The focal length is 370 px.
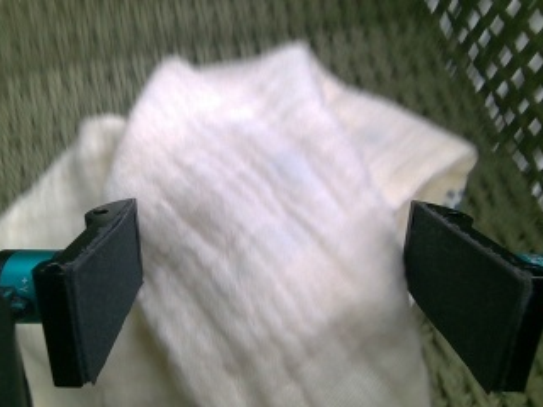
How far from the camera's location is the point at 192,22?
0.624ft

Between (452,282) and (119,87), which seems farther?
(119,87)

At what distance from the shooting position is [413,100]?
0.188 meters

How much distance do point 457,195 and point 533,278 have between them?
0.375ft

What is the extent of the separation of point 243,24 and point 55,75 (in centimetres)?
9.8

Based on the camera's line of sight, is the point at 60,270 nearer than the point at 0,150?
Yes

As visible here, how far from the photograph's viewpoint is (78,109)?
163mm

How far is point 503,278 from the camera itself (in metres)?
0.072

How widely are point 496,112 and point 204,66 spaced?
0.143 meters

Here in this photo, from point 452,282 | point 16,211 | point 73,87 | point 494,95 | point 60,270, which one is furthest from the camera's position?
point 494,95

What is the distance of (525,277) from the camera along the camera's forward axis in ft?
0.222

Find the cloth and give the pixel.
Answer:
[267, 246]

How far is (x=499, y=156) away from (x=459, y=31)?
2.81 inches

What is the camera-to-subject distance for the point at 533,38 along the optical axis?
168 millimetres

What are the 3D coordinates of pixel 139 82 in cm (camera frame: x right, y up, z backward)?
(-6.4, 5.9, -17.2)

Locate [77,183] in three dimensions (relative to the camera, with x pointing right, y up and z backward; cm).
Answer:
(-8.3, 0.8, -14.9)

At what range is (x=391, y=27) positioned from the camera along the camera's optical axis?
20.4 cm

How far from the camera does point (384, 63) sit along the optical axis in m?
0.195
